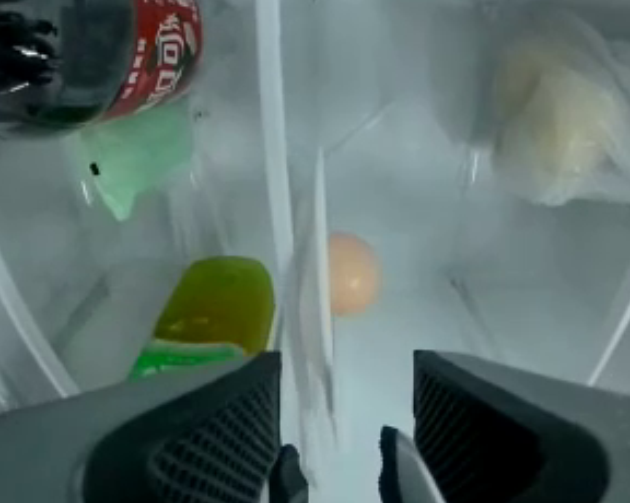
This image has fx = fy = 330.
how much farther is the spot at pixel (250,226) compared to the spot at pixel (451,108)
7.7 cm
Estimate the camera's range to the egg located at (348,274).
16.5 cm
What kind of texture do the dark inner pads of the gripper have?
The dark pads have a ridged, grid-like texture.
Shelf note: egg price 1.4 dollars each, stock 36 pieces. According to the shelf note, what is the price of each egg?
Each egg costs 1.4 dollars.
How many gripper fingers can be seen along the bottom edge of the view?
There are two gripper fingers in view.
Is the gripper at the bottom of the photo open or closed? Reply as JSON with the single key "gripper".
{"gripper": "open"}
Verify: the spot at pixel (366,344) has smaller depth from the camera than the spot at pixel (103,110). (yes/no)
no
